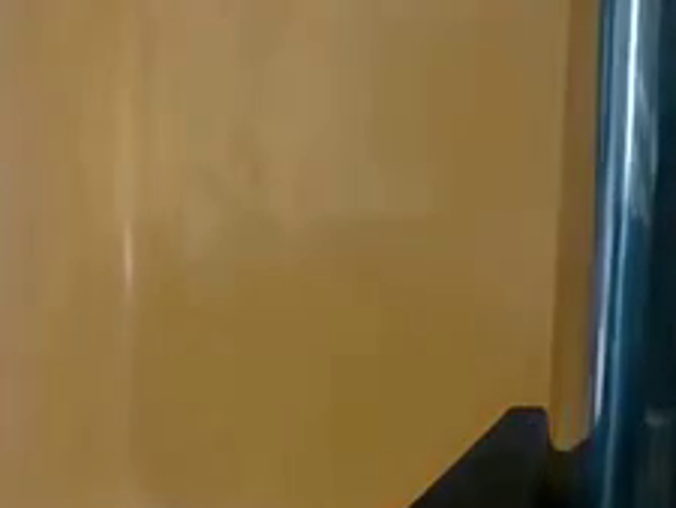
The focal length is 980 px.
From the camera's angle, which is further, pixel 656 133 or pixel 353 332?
pixel 353 332

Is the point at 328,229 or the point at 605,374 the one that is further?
the point at 328,229

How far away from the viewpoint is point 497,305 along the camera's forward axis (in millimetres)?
181

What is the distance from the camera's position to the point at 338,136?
0.183 metres

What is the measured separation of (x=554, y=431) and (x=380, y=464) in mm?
103

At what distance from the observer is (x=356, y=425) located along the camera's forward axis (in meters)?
0.185

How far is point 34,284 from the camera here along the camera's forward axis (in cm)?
18.3

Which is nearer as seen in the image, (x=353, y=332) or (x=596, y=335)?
(x=596, y=335)

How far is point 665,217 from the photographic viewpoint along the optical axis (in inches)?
3.02

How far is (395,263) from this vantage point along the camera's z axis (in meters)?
0.183

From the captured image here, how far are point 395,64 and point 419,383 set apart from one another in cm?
5.9

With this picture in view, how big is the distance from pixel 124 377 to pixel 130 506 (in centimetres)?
2.4

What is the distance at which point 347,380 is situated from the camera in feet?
0.607

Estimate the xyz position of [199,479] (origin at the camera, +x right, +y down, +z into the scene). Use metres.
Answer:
(-0.025, 0.042, 0.187)

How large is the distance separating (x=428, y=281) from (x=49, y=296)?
0.219 ft

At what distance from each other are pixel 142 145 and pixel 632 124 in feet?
0.409

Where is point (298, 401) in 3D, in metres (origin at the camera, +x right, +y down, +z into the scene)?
(-0.006, 0.028, 0.186)

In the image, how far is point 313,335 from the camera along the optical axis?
0.185 m

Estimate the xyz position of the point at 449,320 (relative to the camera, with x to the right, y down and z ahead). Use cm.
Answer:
(2.1, 1.2, 18.2)

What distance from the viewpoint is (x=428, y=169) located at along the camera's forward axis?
182 mm
